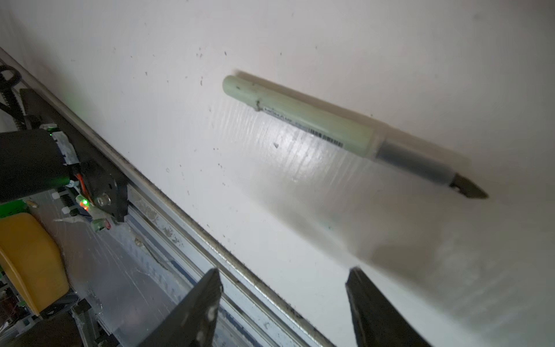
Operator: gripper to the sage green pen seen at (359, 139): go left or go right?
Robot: right
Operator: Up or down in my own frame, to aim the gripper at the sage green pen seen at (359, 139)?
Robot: up
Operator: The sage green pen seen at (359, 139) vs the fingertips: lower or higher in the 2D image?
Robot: higher
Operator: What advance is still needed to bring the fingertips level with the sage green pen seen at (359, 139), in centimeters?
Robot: 1.9
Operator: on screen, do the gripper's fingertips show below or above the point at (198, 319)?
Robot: above
